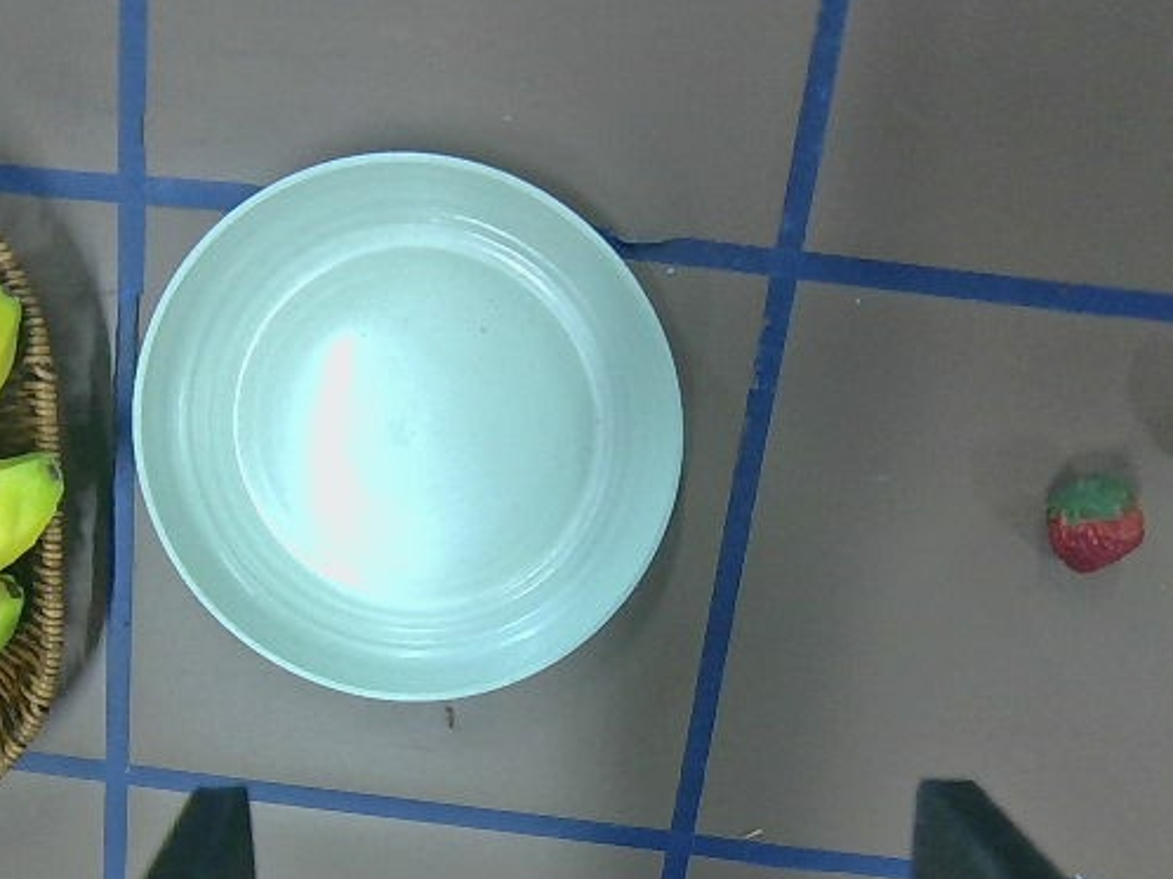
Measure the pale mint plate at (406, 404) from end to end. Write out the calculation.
Physical size ≈ 19.6 cm
Opposite edges: (135, 426), (681, 426)
Apparent size = 681 - 135 = 546 px
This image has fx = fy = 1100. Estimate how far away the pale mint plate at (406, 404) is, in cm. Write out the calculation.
Distance = focal length * physical size / apparent size = 1100 * 19.6 / 546 = 39.5 cm
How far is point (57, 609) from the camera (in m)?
0.406
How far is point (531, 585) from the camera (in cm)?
42.3
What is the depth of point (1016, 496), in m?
0.417
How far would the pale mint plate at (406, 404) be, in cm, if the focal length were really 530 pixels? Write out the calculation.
Distance = focal length * physical size / apparent size = 530 * 19.6 / 546 = 19.0 cm
